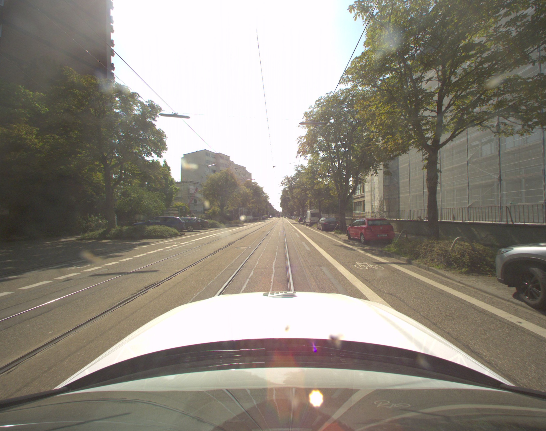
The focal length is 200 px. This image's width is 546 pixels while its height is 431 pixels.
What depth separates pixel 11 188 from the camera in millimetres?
12393

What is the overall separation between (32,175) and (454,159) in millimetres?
34011

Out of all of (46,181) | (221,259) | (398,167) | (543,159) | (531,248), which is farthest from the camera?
(398,167)

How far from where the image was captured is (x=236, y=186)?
38.7m

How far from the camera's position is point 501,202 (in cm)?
1545

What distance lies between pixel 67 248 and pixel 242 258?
10.3 meters

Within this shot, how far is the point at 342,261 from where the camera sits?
6.58 metres

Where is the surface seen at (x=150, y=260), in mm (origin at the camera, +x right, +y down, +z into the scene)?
(-4435, 1606, 7184)

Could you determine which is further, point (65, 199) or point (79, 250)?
point (65, 199)

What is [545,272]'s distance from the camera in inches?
129

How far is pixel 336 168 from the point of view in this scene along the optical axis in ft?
50.4

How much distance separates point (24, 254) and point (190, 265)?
338 inches

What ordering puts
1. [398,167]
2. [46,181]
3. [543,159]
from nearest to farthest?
1. [543,159]
2. [46,181]
3. [398,167]

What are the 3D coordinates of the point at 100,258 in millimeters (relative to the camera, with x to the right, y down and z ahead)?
(-7045, 1723, 8151)

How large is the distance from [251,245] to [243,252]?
7.18ft

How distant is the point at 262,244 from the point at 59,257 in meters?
8.64

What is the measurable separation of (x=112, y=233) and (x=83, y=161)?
487 centimetres

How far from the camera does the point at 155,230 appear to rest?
49.3ft

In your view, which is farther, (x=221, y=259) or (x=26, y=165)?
(x=26, y=165)

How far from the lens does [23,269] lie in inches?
259

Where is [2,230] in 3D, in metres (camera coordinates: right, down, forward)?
(-17.54, 1.04, 13.08)

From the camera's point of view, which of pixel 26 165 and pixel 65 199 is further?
pixel 65 199

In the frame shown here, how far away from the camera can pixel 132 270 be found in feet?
19.5
